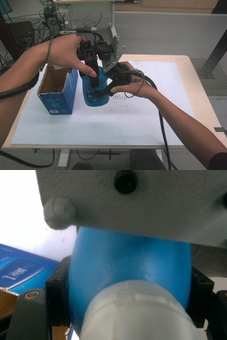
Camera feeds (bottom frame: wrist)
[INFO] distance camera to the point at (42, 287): 25.8 cm
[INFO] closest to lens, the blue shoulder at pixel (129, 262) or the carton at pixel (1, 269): the blue shoulder
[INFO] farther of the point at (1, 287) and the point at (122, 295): the point at (1, 287)
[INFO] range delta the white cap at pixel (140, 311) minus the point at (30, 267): -25.3 cm
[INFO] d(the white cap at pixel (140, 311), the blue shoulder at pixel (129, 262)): 2.4 cm
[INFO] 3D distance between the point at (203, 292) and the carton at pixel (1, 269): 30.9 cm
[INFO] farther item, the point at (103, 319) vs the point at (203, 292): the point at (203, 292)
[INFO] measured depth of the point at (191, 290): 8.3 cm
